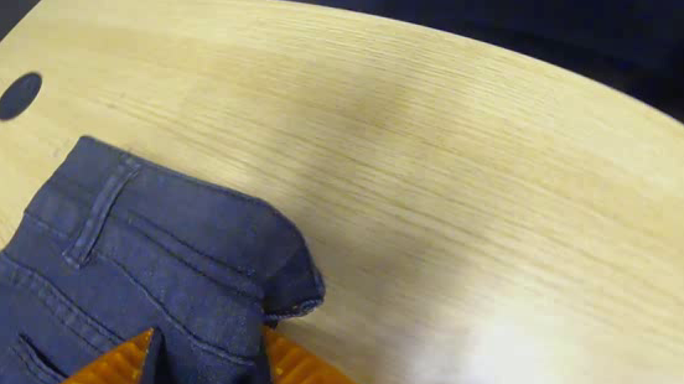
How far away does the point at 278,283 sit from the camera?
0.15 m

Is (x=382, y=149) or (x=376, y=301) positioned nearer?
(x=376, y=301)

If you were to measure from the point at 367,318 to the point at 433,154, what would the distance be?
8.8 cm

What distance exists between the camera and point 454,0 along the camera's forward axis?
2.243 ft

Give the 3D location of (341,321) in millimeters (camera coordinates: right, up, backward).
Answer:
(3, -59, -155)

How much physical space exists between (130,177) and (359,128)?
115 millimetres

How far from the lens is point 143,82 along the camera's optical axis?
0.721 ft

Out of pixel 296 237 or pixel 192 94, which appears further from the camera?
pixel 192 94

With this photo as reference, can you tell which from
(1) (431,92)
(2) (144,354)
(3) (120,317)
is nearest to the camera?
(2) (144,354)

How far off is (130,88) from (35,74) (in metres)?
0.12

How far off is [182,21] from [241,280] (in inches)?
8.47

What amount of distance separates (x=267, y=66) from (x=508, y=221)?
15.9cm

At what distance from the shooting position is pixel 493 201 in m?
0.17

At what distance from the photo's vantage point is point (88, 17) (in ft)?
0.87

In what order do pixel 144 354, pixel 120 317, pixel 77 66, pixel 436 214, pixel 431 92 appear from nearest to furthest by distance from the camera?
1. pixel 144 354
2. pixel 120 317
3. pixel 436 214
4. pixel 431 92
5. pixel 77 66

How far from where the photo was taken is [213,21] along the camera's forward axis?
240 mm

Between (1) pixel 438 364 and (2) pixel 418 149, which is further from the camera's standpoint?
(2) pixel 418 149

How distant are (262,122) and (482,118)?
0.11 m

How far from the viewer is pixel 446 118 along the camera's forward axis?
193 millimetres

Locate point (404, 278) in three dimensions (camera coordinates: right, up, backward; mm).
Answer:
(28, -39, -161)

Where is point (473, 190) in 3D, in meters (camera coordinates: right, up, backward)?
(0.061, 0.000, -0.176)

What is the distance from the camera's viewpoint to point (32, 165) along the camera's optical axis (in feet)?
0.65

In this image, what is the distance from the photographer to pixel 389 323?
0.15 metres
